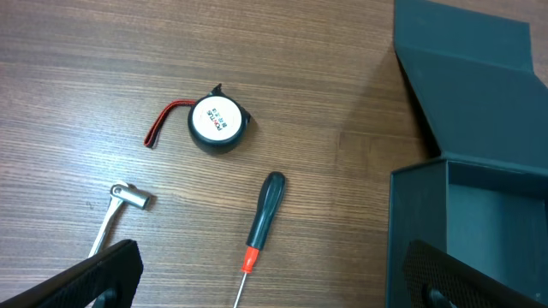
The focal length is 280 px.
- Which way is the round black tape measure @ 219,119, left or right of the gripper jaws?
- left
- How far would the fingers have to move in a straight line to touch the screwdriver @ 272,189 in cm?
- 17.3 cm
- if the hand moves 7 cm straight ahead, does it still fall short of the round black tape measure @ 219,119
- yep
